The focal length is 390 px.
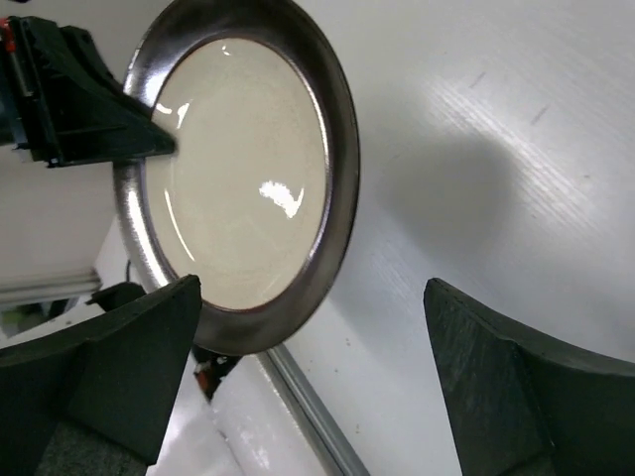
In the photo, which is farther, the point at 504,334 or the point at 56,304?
the point at 56,304

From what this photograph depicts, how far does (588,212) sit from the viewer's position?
0.304 metres

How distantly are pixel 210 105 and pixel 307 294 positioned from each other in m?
0.148

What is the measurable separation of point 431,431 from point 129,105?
0.400 meters

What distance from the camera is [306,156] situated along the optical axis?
0.711ft

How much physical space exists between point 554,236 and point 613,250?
0.136ft

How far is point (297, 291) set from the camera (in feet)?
0.706

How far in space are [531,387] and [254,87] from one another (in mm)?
220

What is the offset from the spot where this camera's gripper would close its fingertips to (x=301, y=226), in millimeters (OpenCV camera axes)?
(-8, -24, 73)

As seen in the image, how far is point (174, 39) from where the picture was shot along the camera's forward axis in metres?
0.254

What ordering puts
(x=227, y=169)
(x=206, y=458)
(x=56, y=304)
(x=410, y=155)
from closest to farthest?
(x=227, y=169) → (x=410, y=155) → (x=206, y=458) → (x=56, y=304)

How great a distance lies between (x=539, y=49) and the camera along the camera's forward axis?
32.2cm

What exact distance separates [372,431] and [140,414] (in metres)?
0.383

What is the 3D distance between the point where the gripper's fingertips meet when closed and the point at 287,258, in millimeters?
81

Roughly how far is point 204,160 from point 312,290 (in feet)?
0.438

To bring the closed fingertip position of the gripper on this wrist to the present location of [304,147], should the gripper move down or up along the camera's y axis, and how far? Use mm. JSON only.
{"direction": "up", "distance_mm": 68}

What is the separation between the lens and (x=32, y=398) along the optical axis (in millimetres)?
65

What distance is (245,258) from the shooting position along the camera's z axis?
0.254 meters

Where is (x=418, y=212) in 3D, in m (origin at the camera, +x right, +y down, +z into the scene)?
(0.092, -0.022, 0.390)

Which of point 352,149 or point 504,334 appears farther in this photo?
point 352,149

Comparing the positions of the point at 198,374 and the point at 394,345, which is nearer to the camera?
the point at 394,345

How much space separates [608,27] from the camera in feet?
0.962

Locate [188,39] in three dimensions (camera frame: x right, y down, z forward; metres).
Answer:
(-0.090, -0.127, 0.250)

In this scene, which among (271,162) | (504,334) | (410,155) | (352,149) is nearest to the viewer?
(504,334)

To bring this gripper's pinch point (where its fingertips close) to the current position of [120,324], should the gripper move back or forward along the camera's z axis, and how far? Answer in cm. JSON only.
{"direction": "back", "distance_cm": 5.5}

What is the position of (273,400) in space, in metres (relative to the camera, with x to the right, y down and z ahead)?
(-0.069, 0.217, 0.510)

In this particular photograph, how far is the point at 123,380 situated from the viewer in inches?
3.68
